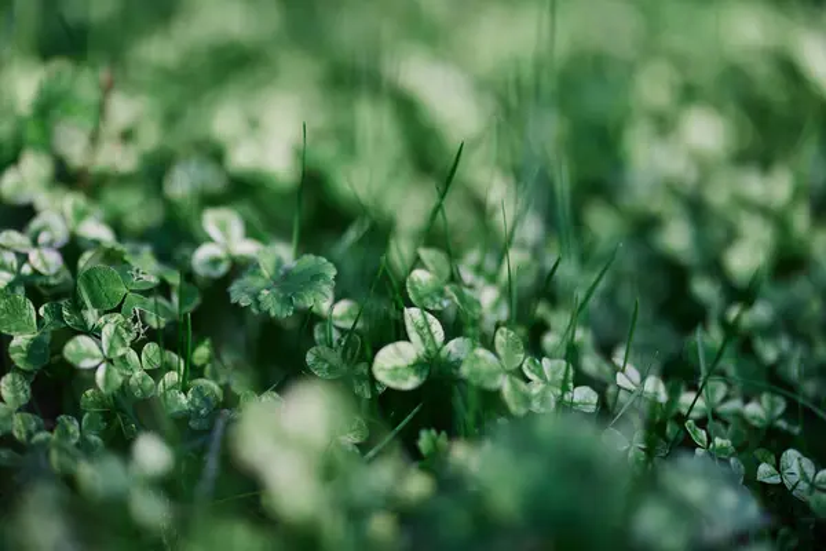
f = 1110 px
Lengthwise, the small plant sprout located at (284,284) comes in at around 32 mm.
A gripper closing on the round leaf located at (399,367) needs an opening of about 13 mm.
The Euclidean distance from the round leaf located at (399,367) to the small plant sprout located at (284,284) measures 47 mm.
